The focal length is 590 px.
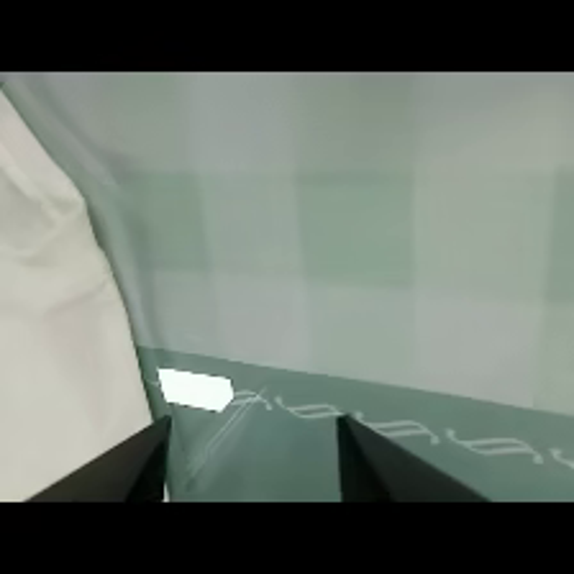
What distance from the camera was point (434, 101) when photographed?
0.175 m

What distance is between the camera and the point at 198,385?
281 mm

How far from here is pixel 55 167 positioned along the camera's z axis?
25.4 centimetres

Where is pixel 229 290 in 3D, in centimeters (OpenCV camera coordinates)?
(-0.8, -1.2, 24.5)

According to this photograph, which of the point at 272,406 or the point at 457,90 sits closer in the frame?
the point at 457,90

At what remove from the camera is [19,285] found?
0.995 feet

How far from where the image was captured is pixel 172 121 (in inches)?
8.59

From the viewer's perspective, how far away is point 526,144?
171mm

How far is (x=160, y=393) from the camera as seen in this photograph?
296 mm

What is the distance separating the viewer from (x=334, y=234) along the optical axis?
0.211 metres

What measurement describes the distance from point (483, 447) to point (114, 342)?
0.174m

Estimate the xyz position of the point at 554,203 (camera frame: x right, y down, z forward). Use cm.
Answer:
(9.0, -3.4, 17.5)

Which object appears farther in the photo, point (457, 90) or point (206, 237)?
point (206, 237)

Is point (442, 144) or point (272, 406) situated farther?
point (272, 406)

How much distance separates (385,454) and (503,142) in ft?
0.319

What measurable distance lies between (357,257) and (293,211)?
0.029m

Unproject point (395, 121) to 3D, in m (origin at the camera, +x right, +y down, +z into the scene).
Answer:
(0.046, -0.061, 0.183)

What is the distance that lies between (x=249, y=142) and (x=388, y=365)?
3.89 inches

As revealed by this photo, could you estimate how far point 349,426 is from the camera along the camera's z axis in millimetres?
186

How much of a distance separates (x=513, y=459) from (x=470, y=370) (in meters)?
0.041

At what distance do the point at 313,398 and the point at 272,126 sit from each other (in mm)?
114
